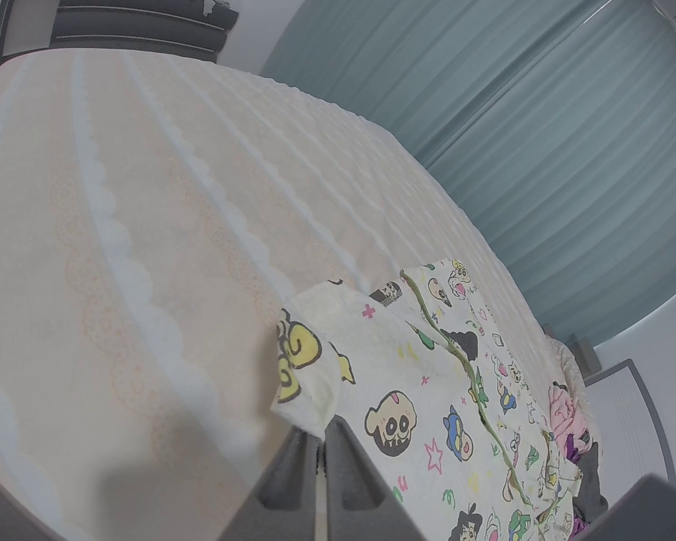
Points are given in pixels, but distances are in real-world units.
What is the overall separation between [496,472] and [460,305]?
204 millimetres

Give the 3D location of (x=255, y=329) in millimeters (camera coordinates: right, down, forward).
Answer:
(-42, 30, 115)

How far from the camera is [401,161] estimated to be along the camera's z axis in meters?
0.76

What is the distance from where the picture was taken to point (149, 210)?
4.42 inches

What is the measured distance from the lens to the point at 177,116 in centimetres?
18.2

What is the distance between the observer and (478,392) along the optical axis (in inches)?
7.86

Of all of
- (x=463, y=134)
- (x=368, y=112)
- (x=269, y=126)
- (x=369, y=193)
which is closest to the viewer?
(x=269, y=126)

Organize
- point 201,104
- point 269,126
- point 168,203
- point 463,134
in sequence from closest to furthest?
point 168,203 → point 201,104 → point 269,126 → point 463,134

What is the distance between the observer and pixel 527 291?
1328 mm

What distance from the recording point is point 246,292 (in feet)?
0.41

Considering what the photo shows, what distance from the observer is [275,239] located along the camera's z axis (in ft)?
0.54

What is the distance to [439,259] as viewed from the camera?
376 mm

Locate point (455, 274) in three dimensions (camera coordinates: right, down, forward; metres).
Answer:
(0.190, 0.004, 0.366)

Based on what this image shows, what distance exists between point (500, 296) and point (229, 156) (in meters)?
0.70

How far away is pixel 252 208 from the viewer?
170mm

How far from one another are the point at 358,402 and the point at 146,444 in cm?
9.7

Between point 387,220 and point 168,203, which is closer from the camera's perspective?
point 168,203

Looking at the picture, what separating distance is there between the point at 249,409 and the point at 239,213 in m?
0.13

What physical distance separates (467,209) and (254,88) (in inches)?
53.97

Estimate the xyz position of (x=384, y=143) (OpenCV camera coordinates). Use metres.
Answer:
(0.165, -0.448, 0.791)

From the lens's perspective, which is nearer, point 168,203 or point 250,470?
point 250,470

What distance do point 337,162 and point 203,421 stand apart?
35.9 cm

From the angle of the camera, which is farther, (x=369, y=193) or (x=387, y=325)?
(x=369, y=193)
